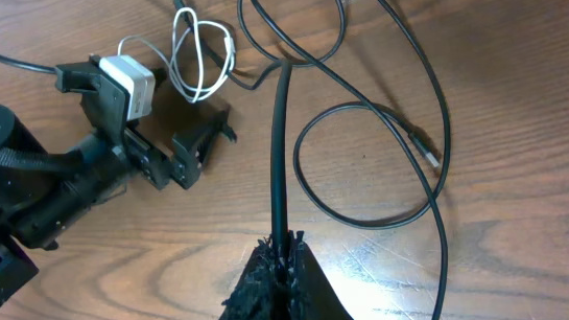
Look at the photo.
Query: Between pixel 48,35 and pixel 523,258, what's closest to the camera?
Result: pixel 523,258
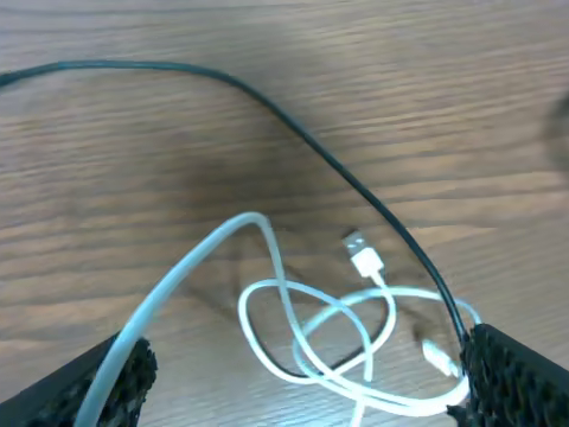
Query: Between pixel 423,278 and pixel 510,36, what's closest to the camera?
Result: pixel 423,278
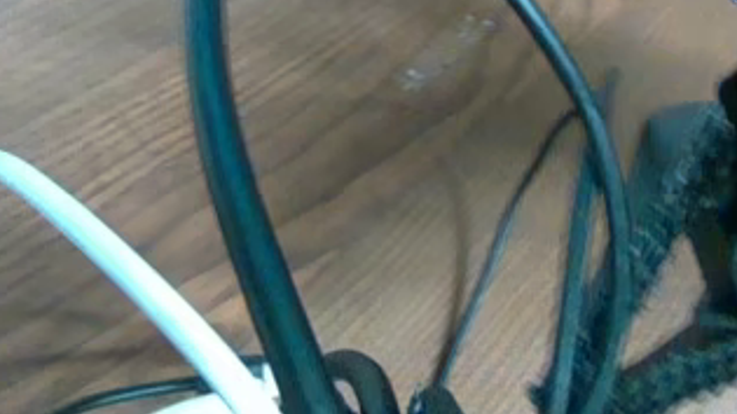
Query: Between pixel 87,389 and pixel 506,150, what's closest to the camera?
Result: pixel 87,389
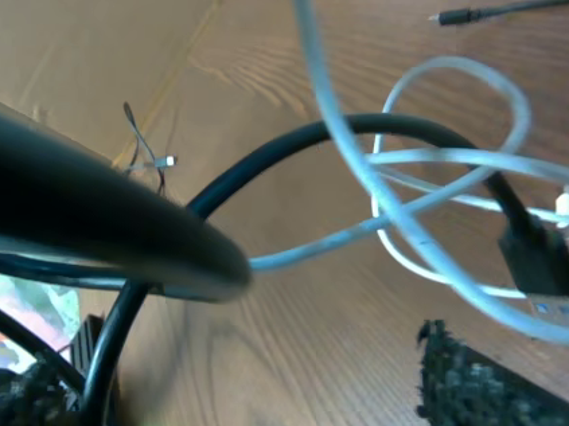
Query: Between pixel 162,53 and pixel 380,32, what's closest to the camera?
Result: pixel 380,32
